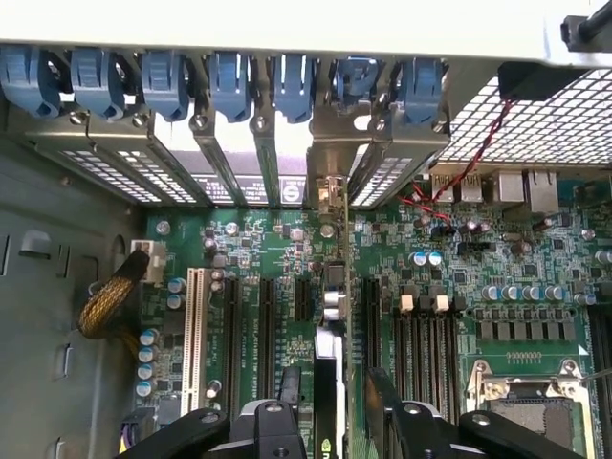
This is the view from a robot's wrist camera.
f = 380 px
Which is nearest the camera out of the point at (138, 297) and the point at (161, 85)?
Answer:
point at (161, 85)
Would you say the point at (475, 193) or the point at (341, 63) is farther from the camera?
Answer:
point at (475, 193)
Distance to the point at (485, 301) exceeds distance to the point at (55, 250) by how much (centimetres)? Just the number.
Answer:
7.9
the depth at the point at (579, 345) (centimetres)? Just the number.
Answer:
23.1
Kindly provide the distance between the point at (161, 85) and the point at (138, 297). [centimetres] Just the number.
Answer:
14.8
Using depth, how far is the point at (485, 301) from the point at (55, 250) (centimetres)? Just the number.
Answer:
23.1
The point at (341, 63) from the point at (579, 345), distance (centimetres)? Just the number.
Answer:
23.1
